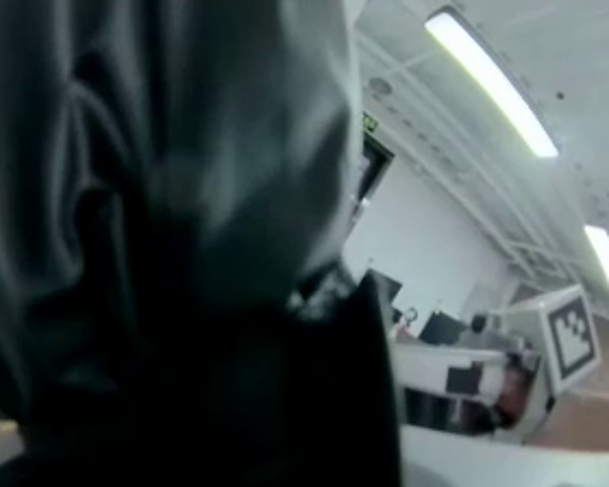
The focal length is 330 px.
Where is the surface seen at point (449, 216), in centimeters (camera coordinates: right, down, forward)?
(221.4, -41.0, 520.0)

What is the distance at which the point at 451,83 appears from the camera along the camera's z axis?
2.903m

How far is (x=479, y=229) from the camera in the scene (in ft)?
17.968

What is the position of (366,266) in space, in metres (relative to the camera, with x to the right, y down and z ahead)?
(0.872, 0.315, 4.813)

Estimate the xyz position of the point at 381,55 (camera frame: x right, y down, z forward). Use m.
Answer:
(0.803, -1.729, 2.994)

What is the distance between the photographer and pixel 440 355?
0.235 m

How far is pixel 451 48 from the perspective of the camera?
1892 millimetres

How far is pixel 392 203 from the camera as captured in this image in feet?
15.816

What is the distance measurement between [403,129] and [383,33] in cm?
171.1

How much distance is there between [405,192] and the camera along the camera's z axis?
15.997ft

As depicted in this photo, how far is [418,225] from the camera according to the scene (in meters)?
5.018

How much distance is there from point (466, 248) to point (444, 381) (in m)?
5.761

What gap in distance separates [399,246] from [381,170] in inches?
43.21

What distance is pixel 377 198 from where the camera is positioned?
4726 millimetres

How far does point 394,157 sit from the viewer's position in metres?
4.749
